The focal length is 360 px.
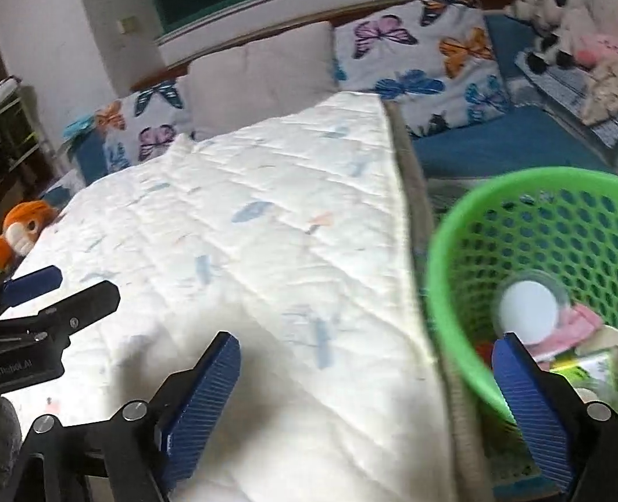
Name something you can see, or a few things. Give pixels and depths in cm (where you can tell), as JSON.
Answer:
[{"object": "white quilted mattress", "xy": [271, 284], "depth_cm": 30.5}, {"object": "plain pillow", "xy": [259, 78], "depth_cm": 115.7}, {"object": "round white lid", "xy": [529, 308], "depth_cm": 34.1}, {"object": "green mesh basket", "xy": [585, 284]}]

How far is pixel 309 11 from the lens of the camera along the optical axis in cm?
165.7

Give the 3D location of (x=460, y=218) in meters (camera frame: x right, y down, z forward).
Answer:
(0.123, -0.026, 0.274)

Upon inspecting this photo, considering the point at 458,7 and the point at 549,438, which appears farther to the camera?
the point at 458,7

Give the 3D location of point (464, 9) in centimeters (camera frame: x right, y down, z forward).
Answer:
(49.3, -82.6, 92.7)

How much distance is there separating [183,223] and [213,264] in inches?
4.72

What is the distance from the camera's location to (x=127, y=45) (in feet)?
5.164

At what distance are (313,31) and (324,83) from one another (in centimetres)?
19.8

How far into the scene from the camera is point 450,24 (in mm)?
955

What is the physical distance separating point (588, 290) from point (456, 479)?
1.048 feet

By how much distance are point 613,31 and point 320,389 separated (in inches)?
51.02

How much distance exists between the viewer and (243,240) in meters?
0.369

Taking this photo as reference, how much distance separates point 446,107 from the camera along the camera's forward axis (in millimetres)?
1059

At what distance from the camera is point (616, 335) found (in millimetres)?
289

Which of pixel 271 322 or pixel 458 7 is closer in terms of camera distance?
pixel 271 322

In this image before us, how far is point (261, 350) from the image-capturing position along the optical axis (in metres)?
0.255

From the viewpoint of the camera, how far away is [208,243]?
38.8cm

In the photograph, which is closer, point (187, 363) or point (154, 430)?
point (154, 430)
